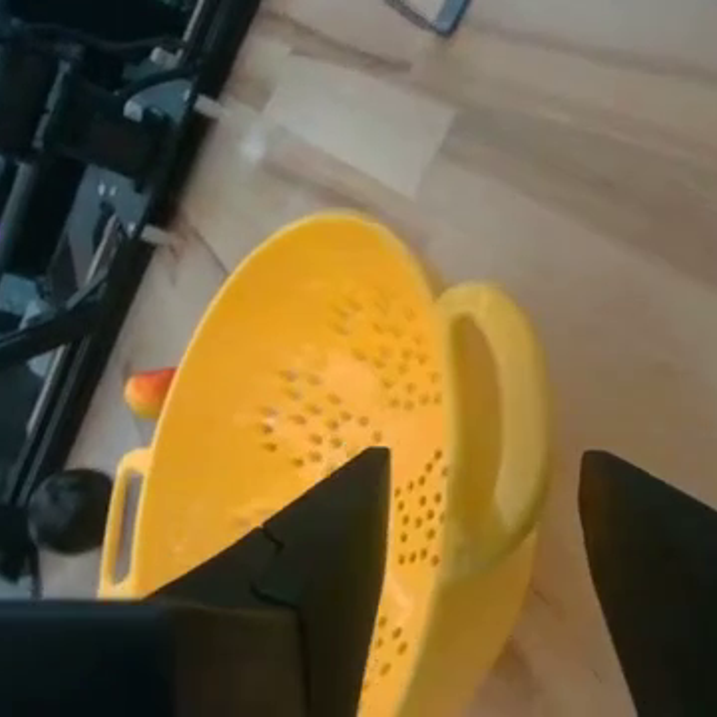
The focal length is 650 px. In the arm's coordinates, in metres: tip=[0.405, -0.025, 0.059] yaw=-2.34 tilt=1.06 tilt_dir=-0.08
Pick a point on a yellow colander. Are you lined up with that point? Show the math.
Yellow colander: pixel (337, 365)
Going straight down, the gripper lands at: (499, 472)
Gap right in the picture ≈ -0.106 m
Gap up in the picture ≈ 0.059 m
Picture right, in the arm's axes = (cos(yaw), sin(yaw)) = (cos(-2.34), sin(-2.34)) = (-0.696, -0.718)
Picture up, in the arm's axes = (-sin(yaw), cos(yaw)) = (0.718, -0.696)
Move = gap right × picture right + gap up × picture up = -0.106 × (-0.696, -0.718) + 0.059 × (0.718, -0.696) = (0.116, 0.035) m
Goal = tip + move = (0.405, -0.025) + (0.116, 0.035) = (0.521, 0.010) m
Length of the move = √(0.116² + 0.035²) = 0.121 m
Lined up (within 0.02 m)? 0.121 ≥ 0.02, so no
